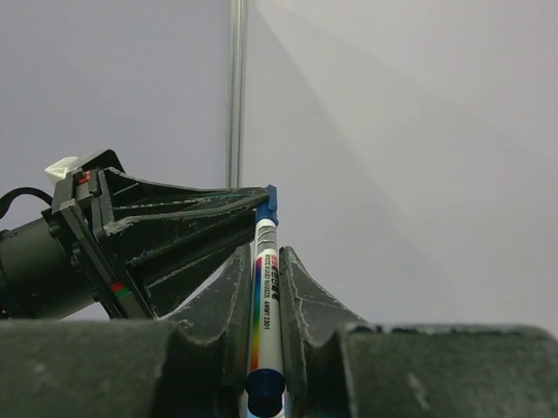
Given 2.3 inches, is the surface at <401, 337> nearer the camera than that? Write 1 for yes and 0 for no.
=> 1
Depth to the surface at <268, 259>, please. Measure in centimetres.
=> Around 12.4 centimetres
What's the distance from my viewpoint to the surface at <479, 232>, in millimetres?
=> Around 650 millimetres
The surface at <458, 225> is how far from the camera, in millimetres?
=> Around 666 millimetres
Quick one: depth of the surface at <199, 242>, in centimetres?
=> Around 18.9 centimetres
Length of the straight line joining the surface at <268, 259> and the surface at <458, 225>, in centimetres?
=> Around 62.8 centimetres
